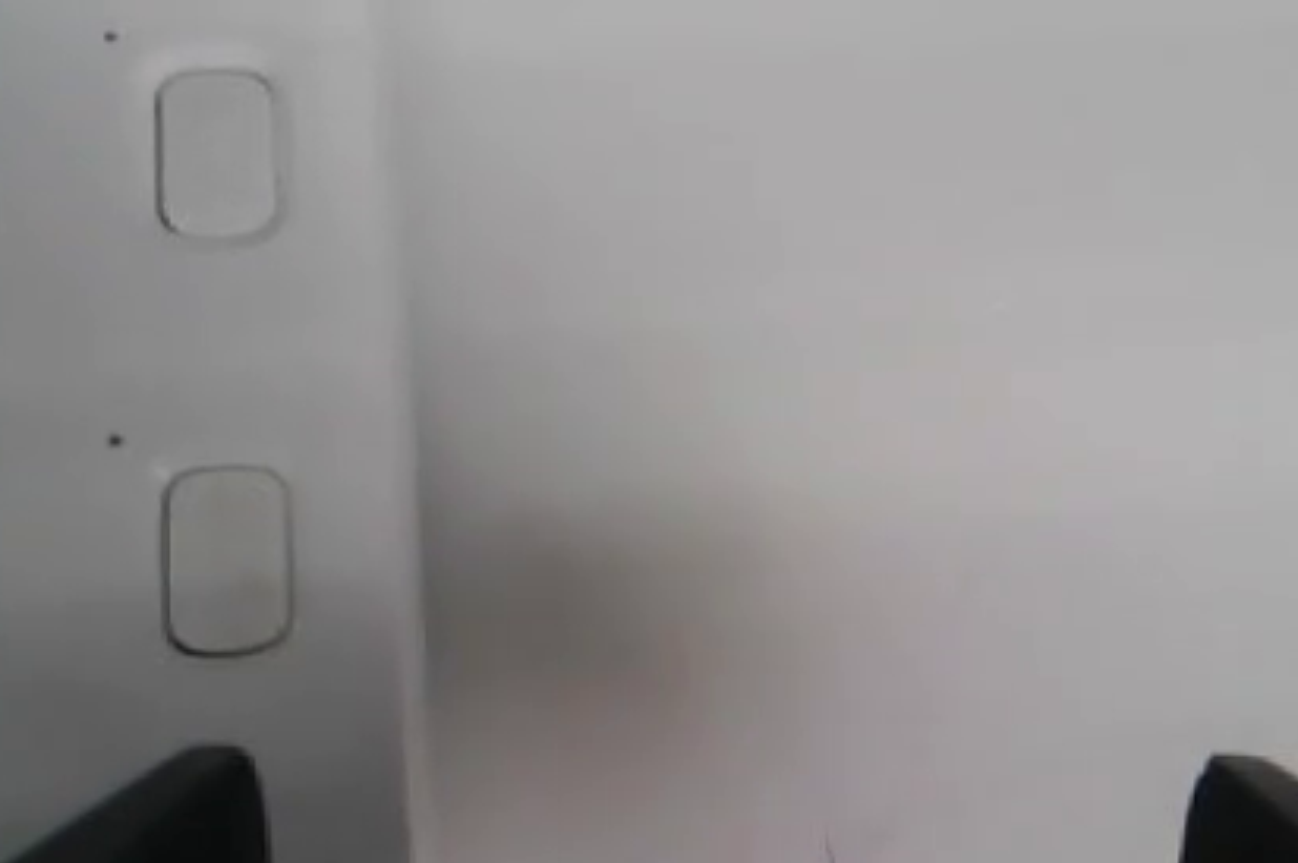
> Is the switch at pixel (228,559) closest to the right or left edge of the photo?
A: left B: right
A
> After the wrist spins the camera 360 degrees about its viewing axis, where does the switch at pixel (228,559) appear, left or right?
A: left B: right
A
